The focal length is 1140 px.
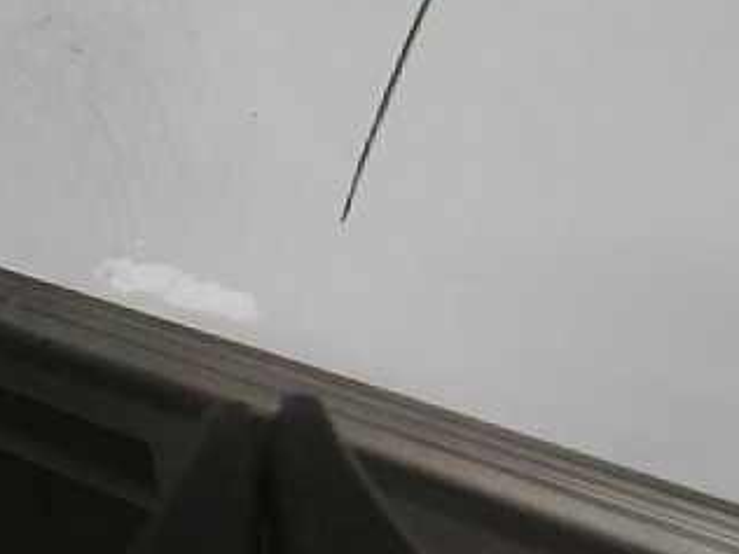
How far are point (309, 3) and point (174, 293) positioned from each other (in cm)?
9.9

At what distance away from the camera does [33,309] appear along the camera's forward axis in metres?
0.371

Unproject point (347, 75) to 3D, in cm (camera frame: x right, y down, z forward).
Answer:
(-0.6, -6.0, 33.7)

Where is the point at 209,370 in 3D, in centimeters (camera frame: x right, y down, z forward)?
(-4.8, 2.8, 34.2)

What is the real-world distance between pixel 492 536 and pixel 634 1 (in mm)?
150

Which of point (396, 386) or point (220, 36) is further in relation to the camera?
point (220, 36)

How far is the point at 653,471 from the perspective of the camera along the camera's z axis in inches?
11.54

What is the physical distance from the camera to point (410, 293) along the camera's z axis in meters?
0.323

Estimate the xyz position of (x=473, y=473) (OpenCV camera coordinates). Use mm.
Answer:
(27, 51, 308)

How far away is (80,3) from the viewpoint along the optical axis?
381mm

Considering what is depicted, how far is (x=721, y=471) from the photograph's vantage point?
0.942 feet

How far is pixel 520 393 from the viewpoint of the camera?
0.308 m

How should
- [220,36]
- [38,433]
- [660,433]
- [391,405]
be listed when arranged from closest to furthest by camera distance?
[660,433] < [391,405] < [220,36] < [38,433]

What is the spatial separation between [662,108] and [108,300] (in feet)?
0.585

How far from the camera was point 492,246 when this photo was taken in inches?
12.39

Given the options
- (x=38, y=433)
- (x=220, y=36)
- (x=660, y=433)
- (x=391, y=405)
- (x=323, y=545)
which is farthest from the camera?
(x=38, y=433)

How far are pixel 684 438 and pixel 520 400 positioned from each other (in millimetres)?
41

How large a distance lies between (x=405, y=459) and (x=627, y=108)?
4.33 inches

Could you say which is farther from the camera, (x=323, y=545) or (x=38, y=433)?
(x=38, y=433)

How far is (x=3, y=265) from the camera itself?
383mm

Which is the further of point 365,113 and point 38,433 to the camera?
point 38,433

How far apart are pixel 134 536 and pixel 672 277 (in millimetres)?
291

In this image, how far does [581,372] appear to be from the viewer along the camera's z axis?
0.302m
